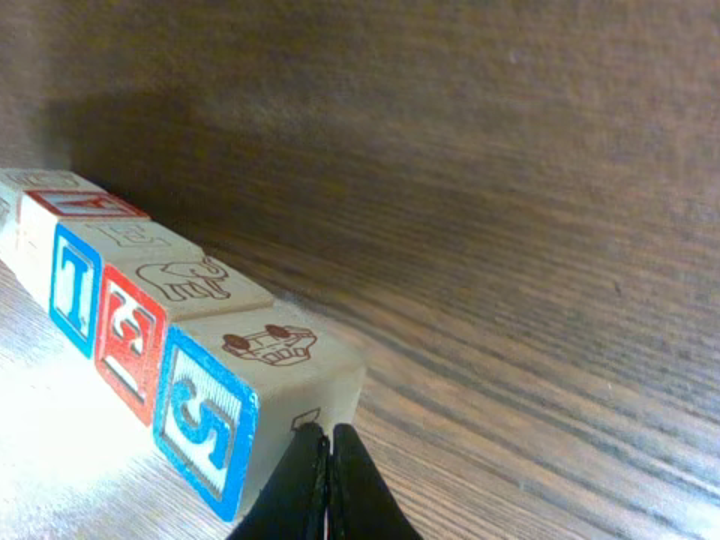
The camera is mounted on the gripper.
> distance the surface at (470, 62) and the surface at (422, 27)
Report lengths in millimeters.
16 millimetres
> is the surface at (137, 381) closer than 200 millimetres to the camera
yes
> Can you tell how far the surface at (422, 27) is from the camera, in millimeters?
125 millimetres
